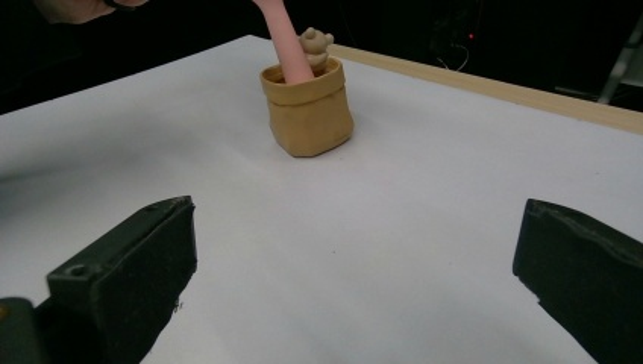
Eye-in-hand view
distance camera pixel (x=119, y=211) -> 29.3 cm or so.
please estimate depth for the pink handle at (x=281, y=41) -> Estimated at 29.8 cm.
Checking: how far is the tan pot at (x=307, y=108) from my camera right now? -> Roughly 29.3 cm from the viewpoint.
Pixel (x=387, y=223): more than 10 cm from the lens or not? (yes/no) -> yes
